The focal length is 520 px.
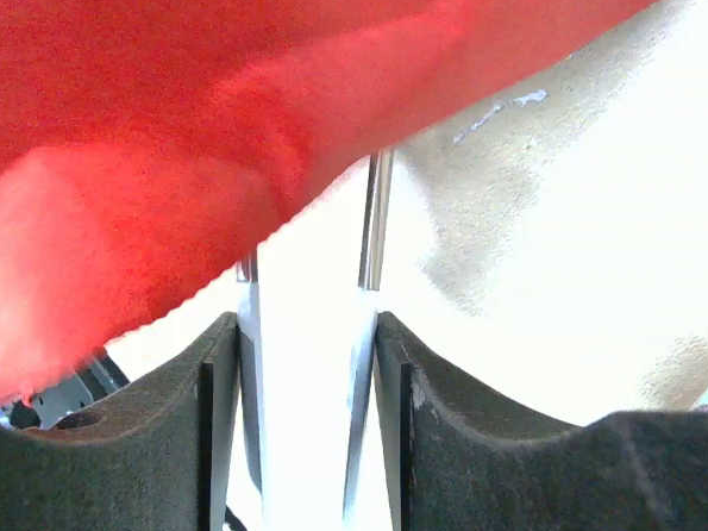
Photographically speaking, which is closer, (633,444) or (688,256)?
(633,444)

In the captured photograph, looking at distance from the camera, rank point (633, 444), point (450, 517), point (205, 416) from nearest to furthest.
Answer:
point (633, 444), point (450, 517), point (205, 416)

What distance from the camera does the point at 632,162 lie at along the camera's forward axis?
144 millimetres

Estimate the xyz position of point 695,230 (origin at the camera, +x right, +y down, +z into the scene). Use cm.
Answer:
(8.8, -0.9, 14.0)

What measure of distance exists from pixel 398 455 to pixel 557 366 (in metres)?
0.08

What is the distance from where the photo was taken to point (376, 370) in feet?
0.44

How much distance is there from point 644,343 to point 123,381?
272mm

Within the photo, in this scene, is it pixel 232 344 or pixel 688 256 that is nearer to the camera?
pixel 232 344

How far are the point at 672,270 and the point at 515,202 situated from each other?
0.149ft

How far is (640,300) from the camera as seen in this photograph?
0.15 m

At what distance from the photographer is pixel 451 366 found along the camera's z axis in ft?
0.34

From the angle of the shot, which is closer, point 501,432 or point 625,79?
point 501,432

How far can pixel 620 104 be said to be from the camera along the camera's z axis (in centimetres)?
14.3

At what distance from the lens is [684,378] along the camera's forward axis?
0.15 m

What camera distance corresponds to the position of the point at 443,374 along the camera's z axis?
0.10 meters

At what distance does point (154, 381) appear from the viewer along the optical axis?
9.0 centimetres

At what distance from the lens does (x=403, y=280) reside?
0.19 m

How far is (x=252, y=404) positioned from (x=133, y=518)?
7.3cm

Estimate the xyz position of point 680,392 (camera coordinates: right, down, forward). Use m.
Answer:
(0.090, 0.035, 0.148)

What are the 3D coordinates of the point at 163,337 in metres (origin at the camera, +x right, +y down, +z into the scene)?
(-0.104, 0.039, 0.273)

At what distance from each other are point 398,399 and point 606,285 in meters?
0.09

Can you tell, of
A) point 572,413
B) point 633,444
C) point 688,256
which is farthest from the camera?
point 572,413
